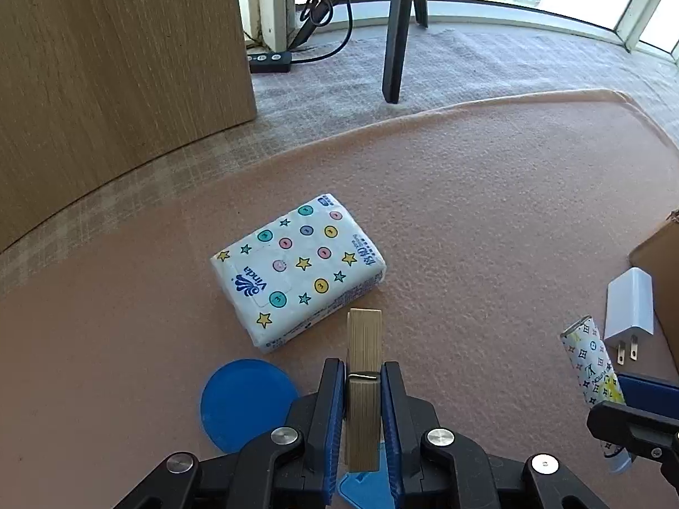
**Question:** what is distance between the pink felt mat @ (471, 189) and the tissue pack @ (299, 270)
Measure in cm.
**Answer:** 14.0 cm.

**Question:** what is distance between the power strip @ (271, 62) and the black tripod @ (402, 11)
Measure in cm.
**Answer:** 12.8 cm.

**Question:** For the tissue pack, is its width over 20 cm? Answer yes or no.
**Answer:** No.

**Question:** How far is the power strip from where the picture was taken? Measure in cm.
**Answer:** 26.6 cm.

